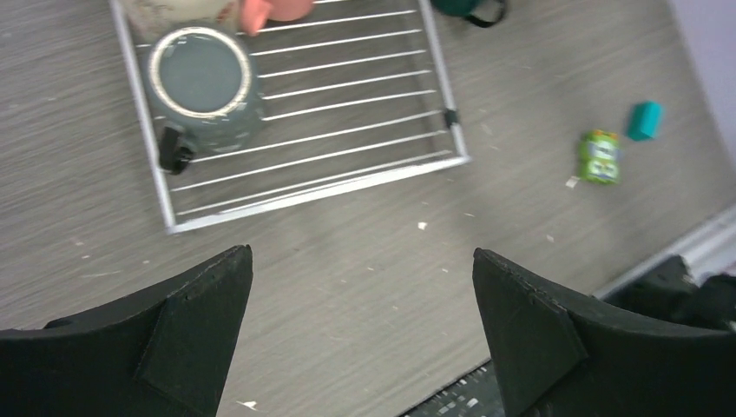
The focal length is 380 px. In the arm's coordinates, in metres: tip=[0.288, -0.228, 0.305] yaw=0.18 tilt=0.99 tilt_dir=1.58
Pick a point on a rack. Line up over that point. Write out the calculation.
Rack: at (361, 132)
Where the gripper would land: (302, 251)
Gap right in the picture ~ 0.067 m
Gap up in the picture ~ 0.140 m
Picture right, in the arm's axes = (cos(yaw), sin(yaw)) = (cos(0.18), sin(0.18)) = (0.984, 0.179)
Picture up, in the arm's axes = (-sin(yaw), cos(yaw)) = (-0.179, 0.984)
Move = gap right * picture right + gap up * picture up = 0.067 * (0.984, 0.179) + 0.140 * (-0.179, 0.984) = (0.041, 0.150) m
Goal = tip + move = (0.288, -0.228) + (0.041, 0.150) = (0.329, -0.078) m
Distance to move = sqrt(0.041**2 + 0.150**2) = 0.156 m
Lined up to begin with (within 0.02 m)? 0.156 >= 0.02, so no
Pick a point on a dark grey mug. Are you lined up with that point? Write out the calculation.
Dark grey mug: at (200, 77)
Where the gripper would land: (302, 251)
Gap right in the picture ~ -0.090 m
Gap up in the picture ~ 0.132 m
Picture right, in the arm's axes = (cos(yaw), sin(yaw)) = (cos(0.18), sin(0.18)) = (0.984, 0.179)
Picture up, in the arm's axes = (-sin(yaw), cos(yaw)) = (-0.179, 0.984)
Move = gap right * picture right + gap up * picture up = -0.090 * (0.984, 0.179) + 0.132 * (-0.179, 0.984) = (-0.112, 0.114) m
Goal = tip + move = (0.288, -0.228) + (-0.112, 0.114) = (0.176, -0.114) m
Distance to move = sqrt((-0.112)**2 + 0.114**2) = 0.160 m
Lined up (within 0.02 m)? 0.160 >= 0.02, so no
